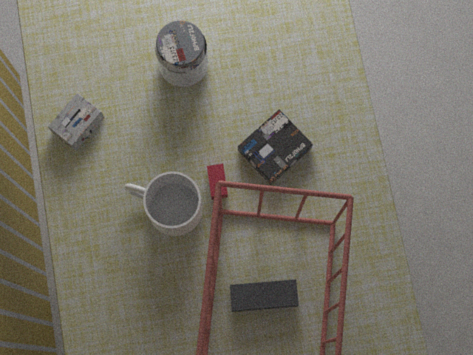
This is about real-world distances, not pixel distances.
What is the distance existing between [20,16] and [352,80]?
54.7 centimetres

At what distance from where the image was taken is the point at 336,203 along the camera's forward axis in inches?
53.37

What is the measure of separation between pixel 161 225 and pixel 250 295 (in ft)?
0.551

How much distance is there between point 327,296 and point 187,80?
0.395 metres

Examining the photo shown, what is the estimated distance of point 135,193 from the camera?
1.330 m

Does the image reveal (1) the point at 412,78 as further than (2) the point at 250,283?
Yes

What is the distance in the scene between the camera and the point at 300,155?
4.408 feet

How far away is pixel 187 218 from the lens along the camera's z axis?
1.346 metres

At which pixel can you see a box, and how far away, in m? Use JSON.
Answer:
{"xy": [275, 146], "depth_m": 1.346}

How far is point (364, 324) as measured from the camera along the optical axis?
1316mm

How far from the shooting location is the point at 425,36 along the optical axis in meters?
2.099

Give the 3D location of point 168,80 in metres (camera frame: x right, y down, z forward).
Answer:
(-0.108, -0.154, 1.381)

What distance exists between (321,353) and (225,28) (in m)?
0.537

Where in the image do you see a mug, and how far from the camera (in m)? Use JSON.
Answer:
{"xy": [171, 203], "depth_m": 1.351}

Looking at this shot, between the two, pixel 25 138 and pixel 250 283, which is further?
pixel 25 138

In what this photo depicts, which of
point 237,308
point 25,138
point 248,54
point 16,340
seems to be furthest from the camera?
point 25,138

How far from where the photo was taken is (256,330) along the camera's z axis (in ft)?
4.310

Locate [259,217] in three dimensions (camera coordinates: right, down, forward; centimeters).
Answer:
(3.6, 6.2, 134.3)

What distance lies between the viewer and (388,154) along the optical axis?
2.036 metres
